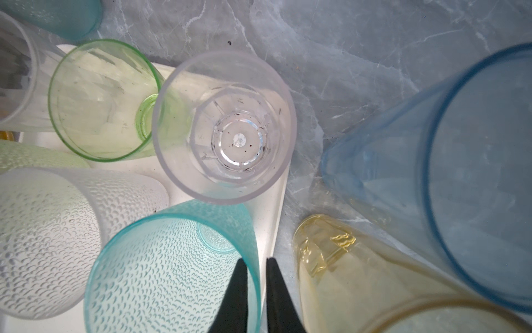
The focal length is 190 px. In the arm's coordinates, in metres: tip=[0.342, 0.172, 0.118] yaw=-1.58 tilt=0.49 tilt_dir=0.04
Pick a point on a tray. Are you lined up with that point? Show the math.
Tray: pixel (265, 207)
Going straight down, the gripper lands at: (257, 267)
Offset right in the image ≈ 0.005 m
Offset up in the image ≈ 0.007 m
Image right, in the arm's axes = (cos(yaw), sin(yaw)) = (cos(-1.58), sin(-1.58)) = (-0.009, -1.000)
Image up, in the arm's axes = (-sin(yaw), cos(yaw)) = (1.000, -0.009)
Move = offset right × image right + offset up × image up = 0.005 × (-0.009, -1.000) + 0.007 × (1.000, -0.009) = (0.007, -0.005) m
Goal = tip + move = (0.342, 0.172) + (0.007, -0.005) = (0.349, 0.167) m
Distance to move = √(0.007² + (-0.005)²) = 0.009 m
Lined up (within 0.02 m)? 0.009 < 0.02, so yes
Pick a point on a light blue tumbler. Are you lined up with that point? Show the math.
Light blue tumbler: pixel (69, 17)
Going straight down, the gripper lands at: (257, 267)
Offset right in the image ≈ -0.180 m
Offset up in the image ≈ 0.179 m
Image right, in the arm's axes = (cos(yaw), sin(yaw)) = (cos(-1.58), sin(-1.58)) = (-0.009, -1.000)
Image up, in the arm's axes = (-sin(yaw), cos(yaw)) = (1.000, -0.009)
Move = offset right × image right + offset up × image up = -0.180 × (-0.009, -1.000) + 0.179 × (1.000, -0.009) = (0.181, 0.178) m
Goal = tip + move = (0.342, 0.172) + (0.181, 0.178) = (0.523, 0.350) m
Distance to move = √(0.181² + 0.178²) = 0.254 m
Lined up (within 0.02 m)? 0.254 ≥ 0.02, so no
